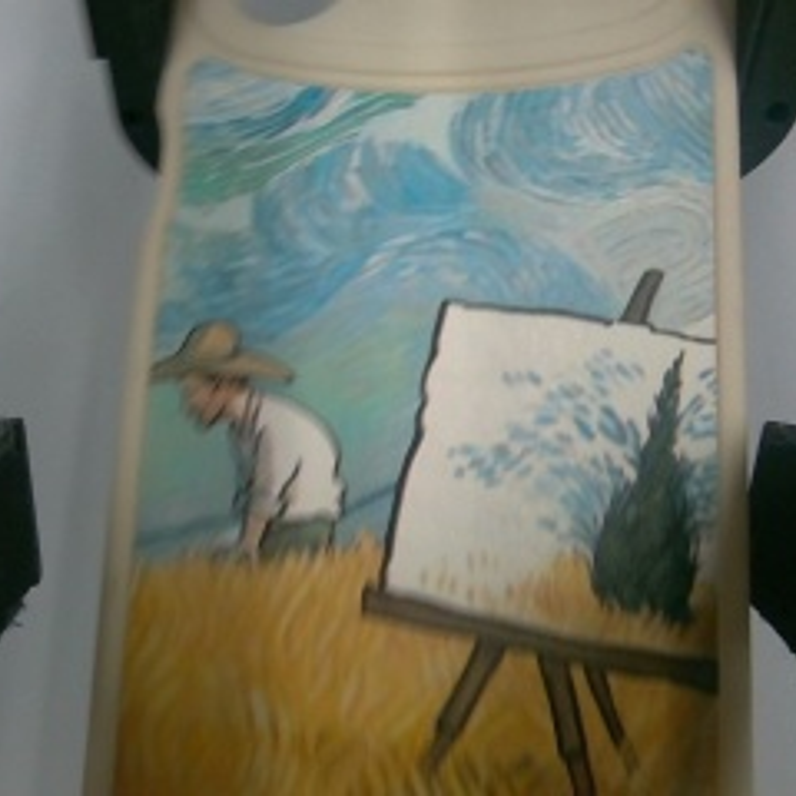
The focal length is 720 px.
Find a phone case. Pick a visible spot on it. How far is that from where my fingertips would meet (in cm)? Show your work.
Where the fingertips would meet: at (383, 446), depth ≈ 11.4 cm
Phone case: at (426, 592), depth ≈ 8.7 cm
Ahead = object depth − fingertip depth = 8.7 − 11.4 = -2.7 cm
Right of the fingertips ≈ 0.3 cm
Down from the fingertips ≈ 1.6 cm
Distance = √(ahead² + right² + down²) = √((-2.7)² + 0.3² + 1.6²) = 3.2 cm
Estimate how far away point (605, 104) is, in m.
0.096
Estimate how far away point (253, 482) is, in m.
0.089
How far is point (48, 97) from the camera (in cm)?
23.7
